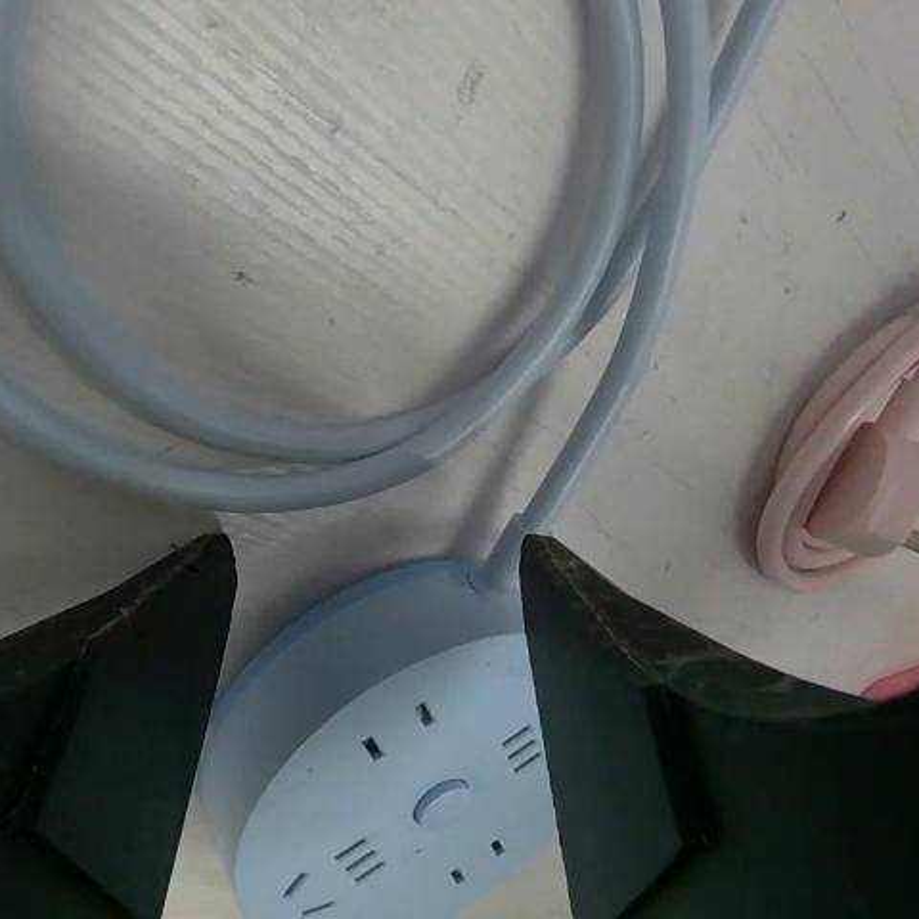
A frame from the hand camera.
Right now, the plug @ (883, 483) is 141mm from the gripper tips.
Distance from the claw tips to the blue round socket block @ (378, 780) is estimated at 51mm.
